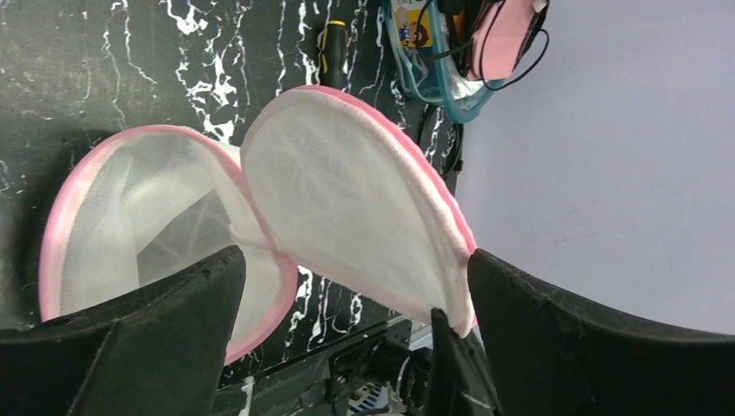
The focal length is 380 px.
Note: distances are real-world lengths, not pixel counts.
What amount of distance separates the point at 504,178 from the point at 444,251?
0.596 metres

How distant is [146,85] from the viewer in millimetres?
263

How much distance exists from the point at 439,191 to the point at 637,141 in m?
0.596

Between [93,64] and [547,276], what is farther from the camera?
[547,276]

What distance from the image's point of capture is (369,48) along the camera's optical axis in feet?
1.468

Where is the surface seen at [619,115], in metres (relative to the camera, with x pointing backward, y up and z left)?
(-0.594, 0.154, -0.415)

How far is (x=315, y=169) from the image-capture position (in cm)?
19.1

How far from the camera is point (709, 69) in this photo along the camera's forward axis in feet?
1.742

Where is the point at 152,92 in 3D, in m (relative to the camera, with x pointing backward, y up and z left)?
(-0.266, 0.086, 0.149)

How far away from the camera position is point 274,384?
41.3cm

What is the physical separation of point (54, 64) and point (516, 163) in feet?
2.179

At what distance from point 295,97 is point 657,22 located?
668mm

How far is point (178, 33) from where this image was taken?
274 mm

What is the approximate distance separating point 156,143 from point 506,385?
0.251 metres

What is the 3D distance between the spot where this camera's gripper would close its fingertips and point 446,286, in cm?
5.5

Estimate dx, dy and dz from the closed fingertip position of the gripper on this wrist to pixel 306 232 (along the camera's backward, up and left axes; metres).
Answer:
(-0.086, 0.005, 0.032)

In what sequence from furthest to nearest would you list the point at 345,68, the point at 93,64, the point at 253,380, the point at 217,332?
1. the point at 345,68
2. the point at 253,380
3. the point at 93,64
4. the point at 217,332

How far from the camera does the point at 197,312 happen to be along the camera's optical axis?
106mm

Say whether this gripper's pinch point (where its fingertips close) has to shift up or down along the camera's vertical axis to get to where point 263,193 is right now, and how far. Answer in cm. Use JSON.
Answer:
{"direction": "up", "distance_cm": 2.8}

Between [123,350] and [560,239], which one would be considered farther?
[560,239]

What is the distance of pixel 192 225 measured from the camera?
1.005ft

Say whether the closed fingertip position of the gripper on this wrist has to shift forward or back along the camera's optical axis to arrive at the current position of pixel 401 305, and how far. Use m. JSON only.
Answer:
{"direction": "forward", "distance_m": 0.076}

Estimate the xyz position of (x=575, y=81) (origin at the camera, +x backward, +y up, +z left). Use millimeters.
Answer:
(-628, 221, -363)

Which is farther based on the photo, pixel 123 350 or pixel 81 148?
pixel 81 148

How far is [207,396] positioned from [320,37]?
1.173 feet

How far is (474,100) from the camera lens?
1.747 feet

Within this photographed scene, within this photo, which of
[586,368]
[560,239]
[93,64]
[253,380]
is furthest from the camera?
[560,239]
